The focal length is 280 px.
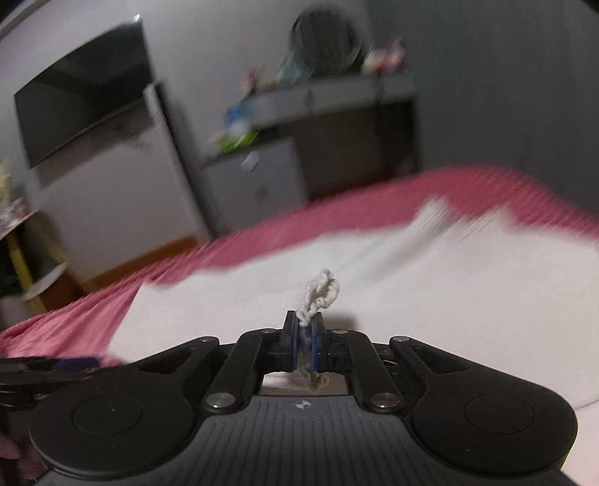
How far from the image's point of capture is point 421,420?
0.047 metres

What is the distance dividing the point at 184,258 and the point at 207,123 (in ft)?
3.889

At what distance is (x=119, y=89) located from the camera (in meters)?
1.054

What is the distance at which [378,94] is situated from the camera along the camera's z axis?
1.163 meters

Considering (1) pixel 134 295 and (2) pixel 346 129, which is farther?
(2) pixel 346 129

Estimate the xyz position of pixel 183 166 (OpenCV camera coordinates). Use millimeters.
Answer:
(-578, -414, 1203)

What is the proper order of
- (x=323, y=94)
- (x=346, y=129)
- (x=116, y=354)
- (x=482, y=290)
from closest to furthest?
(x=482, y=290)
(x=116, y=354)
(x=323, y=94)
(x=346, y=129)

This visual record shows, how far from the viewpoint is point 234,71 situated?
1.203 meters

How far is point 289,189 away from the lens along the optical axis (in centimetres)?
124.0

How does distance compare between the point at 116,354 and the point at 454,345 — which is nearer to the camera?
the point at 454,345

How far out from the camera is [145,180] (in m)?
1.399

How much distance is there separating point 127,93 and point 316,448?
166.3 centimetres

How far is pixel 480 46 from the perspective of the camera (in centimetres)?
70.1

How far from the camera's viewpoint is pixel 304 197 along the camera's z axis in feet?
4.207

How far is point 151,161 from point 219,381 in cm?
165.2

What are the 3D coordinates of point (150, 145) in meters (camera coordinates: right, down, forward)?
(-0.868, -0.607, 1.319)

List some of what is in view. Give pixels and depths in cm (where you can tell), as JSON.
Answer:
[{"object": "wall television", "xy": [87, 93]}, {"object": "white garment", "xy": [249, 305], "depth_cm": 26.3}, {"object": "white cloth", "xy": [374, 268], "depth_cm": 26.1}]

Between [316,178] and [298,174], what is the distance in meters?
0.477
